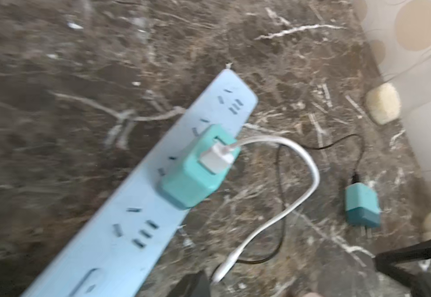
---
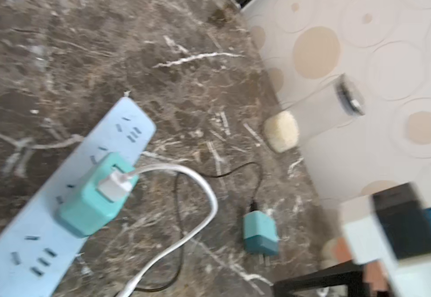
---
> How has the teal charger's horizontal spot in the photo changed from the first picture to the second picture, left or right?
Left.
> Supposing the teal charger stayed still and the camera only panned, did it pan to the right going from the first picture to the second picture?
Yes.
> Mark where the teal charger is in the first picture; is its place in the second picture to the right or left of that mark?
Left.
